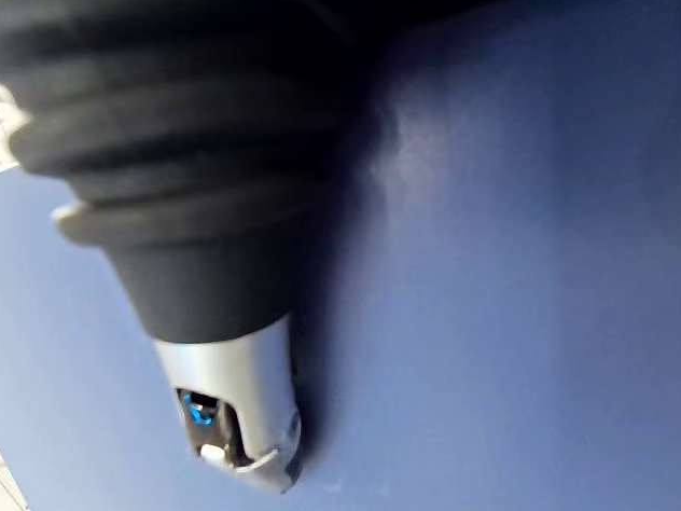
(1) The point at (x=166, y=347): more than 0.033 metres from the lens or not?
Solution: Yes.
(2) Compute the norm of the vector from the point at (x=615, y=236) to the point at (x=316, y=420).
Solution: Roughly 0.117 metres.
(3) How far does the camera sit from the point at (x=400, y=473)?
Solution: Around 0.126 metres.
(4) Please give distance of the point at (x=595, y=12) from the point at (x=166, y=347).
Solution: Around 0.133 metres, point to point.
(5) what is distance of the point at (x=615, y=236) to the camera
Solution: Depth: 0.086 metres.
